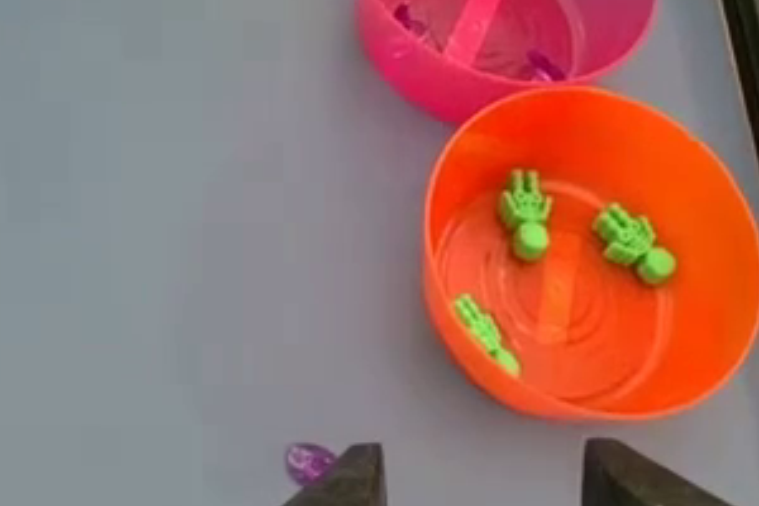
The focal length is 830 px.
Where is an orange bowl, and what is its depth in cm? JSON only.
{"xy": [626, 350], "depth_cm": 30.3}
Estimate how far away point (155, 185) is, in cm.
28.8
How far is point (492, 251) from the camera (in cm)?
30.3
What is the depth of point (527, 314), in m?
0.30
